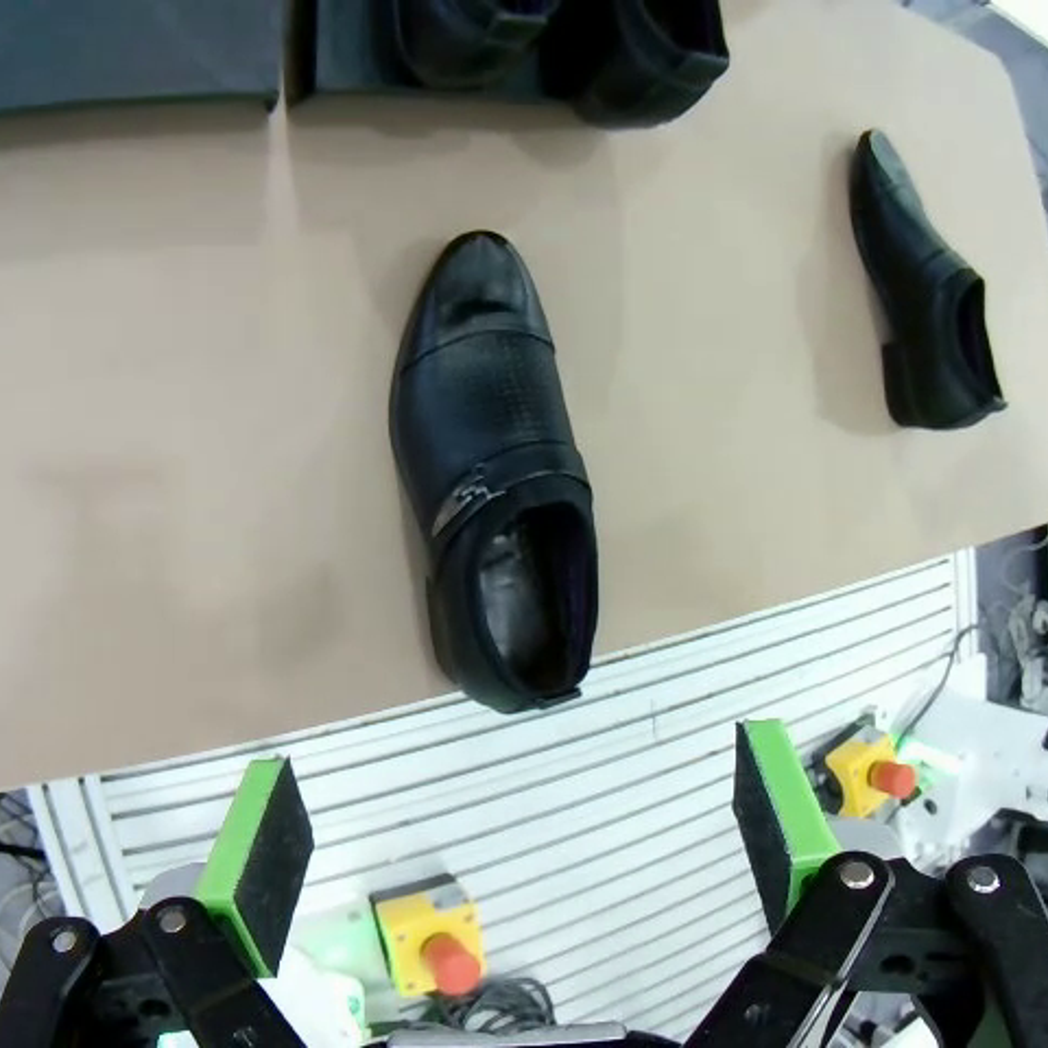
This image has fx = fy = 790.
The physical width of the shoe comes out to 9.9 cm.
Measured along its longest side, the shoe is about 26.5 cm.
